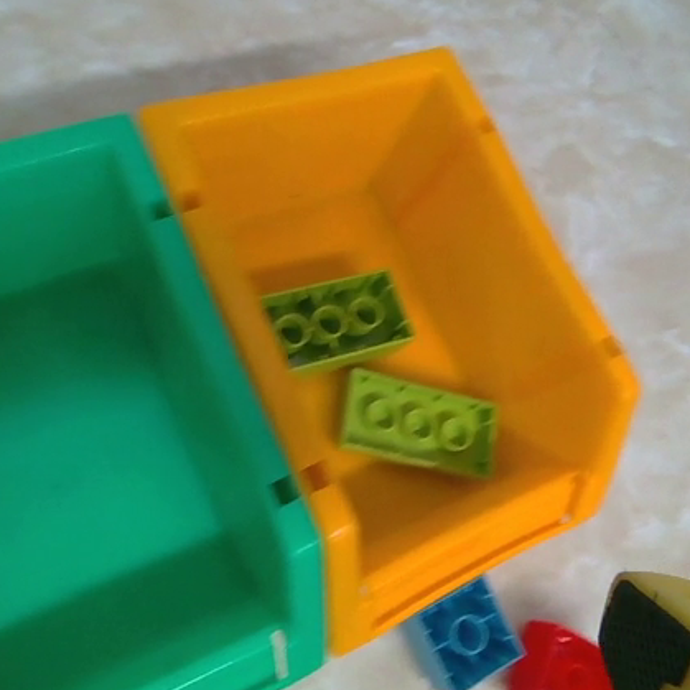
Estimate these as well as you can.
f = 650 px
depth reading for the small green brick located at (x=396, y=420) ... 25.6 cm.
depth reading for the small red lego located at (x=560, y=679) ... 23.7 cm.
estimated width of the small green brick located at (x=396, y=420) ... 3.3 cm.
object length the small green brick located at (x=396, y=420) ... 6.4 cm.
